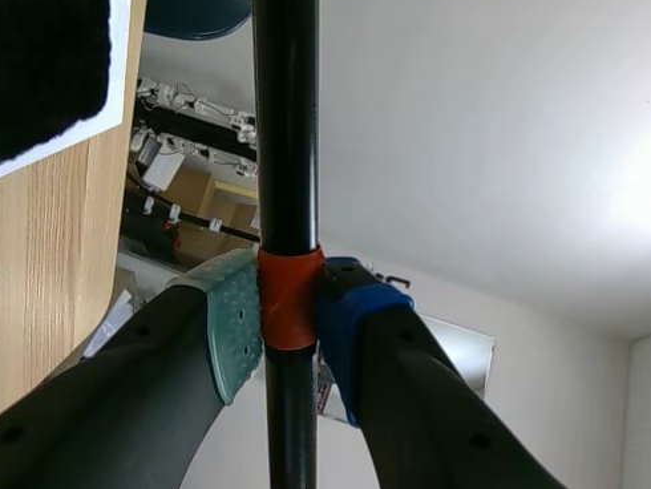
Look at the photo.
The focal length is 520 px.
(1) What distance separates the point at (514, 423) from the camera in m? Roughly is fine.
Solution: ~2.4 meters
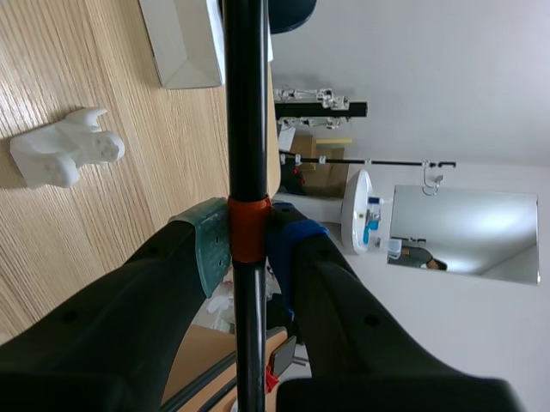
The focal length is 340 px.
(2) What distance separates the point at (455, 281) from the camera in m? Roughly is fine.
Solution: ~2.3 meters
